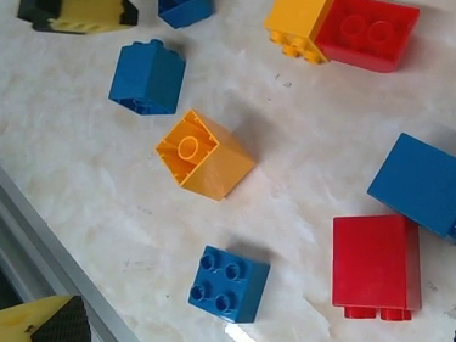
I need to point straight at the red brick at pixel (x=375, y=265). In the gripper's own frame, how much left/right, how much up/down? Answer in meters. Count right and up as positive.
[0.043, -0.063]
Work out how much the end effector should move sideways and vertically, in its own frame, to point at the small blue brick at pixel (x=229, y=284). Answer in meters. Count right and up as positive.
[-0.022, -0.100]
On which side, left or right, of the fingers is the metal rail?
left
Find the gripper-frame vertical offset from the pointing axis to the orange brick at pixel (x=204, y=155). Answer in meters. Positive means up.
-0.046
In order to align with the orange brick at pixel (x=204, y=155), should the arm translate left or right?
left
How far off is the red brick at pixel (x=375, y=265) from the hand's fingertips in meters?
0.117
